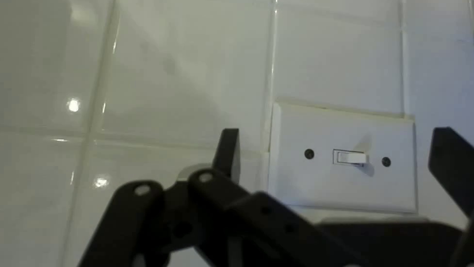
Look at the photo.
Operator: width of the switch plate at x=309, y=182 in centimeters?
Robot: 6.9 cm
Operator: Give me the depth of the switch plate at x=309, y=182. I need it in centimeters.
Robot: 24.5 cm
